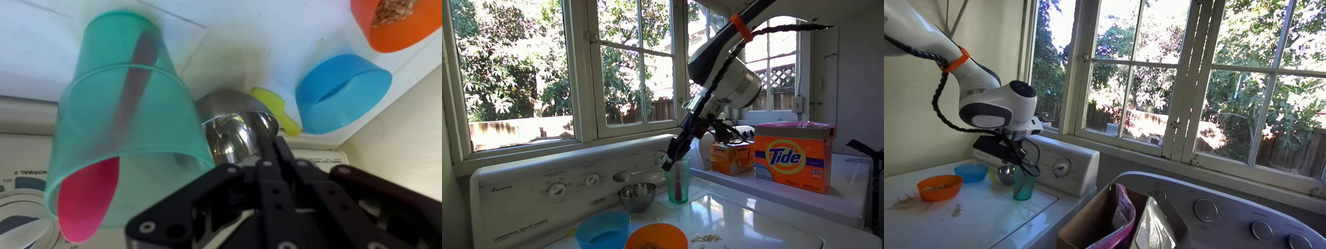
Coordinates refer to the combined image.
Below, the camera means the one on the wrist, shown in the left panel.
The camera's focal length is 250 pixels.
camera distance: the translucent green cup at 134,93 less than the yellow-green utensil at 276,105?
Yes.
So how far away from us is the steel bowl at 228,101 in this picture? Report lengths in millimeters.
258 mm.
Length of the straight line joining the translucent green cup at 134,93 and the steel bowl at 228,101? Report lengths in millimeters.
134 mm.
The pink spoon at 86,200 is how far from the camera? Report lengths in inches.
5.7 in.
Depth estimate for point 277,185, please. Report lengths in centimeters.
10.2 cm.
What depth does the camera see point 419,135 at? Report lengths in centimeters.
49.0 cm.
